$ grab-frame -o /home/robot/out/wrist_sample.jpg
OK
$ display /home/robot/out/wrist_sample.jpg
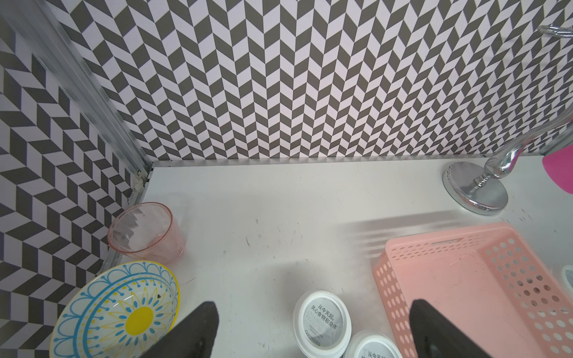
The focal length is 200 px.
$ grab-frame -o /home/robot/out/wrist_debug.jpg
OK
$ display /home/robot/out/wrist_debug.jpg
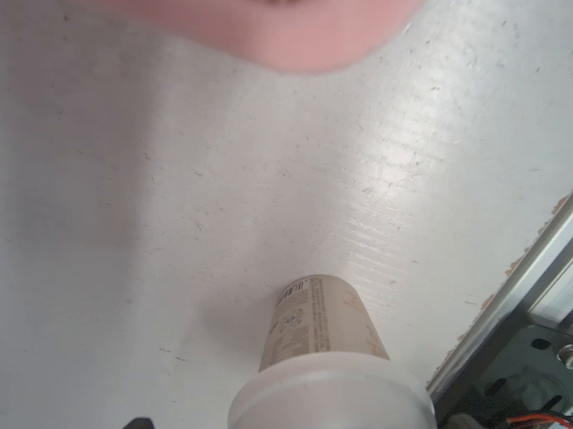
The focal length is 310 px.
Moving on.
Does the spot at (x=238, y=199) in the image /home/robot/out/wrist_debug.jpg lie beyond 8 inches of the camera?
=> nope
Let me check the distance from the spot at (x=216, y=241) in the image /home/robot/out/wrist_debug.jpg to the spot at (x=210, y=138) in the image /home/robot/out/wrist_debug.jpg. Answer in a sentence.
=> I get 1.7 inches.
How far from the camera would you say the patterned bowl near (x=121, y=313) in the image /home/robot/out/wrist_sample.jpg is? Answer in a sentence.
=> The camera is 10.5 inches from the patterned bowl near (x=121, y=313) in the image /home/robot/out/wrist_sample.jpg.
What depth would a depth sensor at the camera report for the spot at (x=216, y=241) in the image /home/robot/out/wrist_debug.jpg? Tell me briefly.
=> Close to 5.7 inches.
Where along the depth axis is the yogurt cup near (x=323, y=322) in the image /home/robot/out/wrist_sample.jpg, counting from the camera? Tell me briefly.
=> Estimated at 9.7 inches.
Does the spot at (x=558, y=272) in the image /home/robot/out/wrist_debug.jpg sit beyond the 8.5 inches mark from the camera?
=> nope
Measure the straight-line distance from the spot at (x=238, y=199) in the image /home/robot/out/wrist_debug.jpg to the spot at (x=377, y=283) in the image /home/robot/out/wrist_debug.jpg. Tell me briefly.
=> About 3.1 inches, straight-line.
